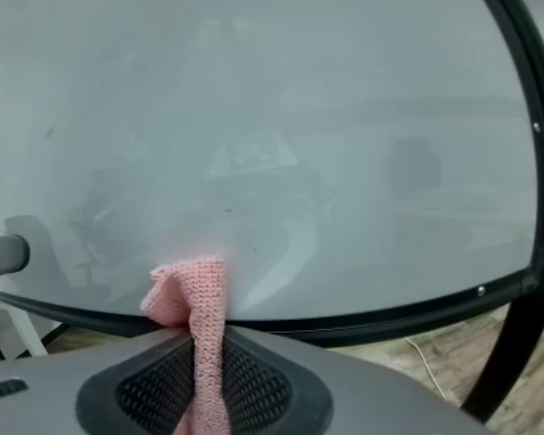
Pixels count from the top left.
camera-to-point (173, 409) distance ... 6.1 centimetres
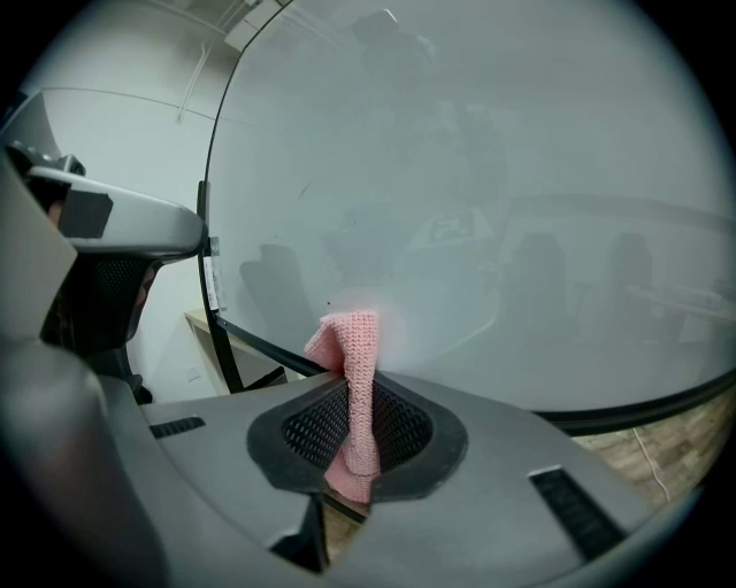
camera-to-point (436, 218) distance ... 7.1 centimetres
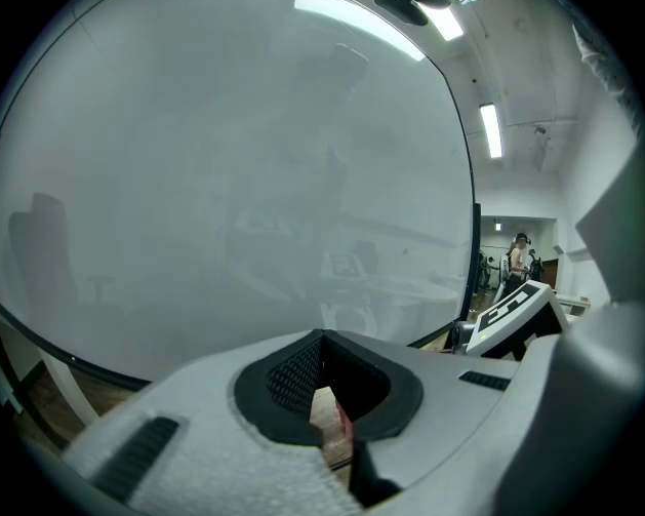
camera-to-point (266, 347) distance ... 7.8 centimetres
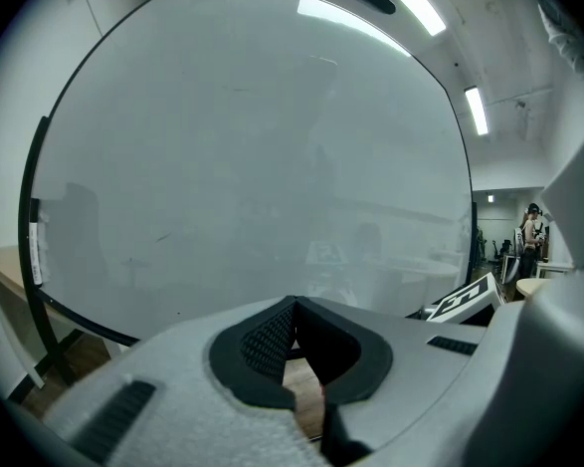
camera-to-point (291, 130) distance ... 15.4 centimetres
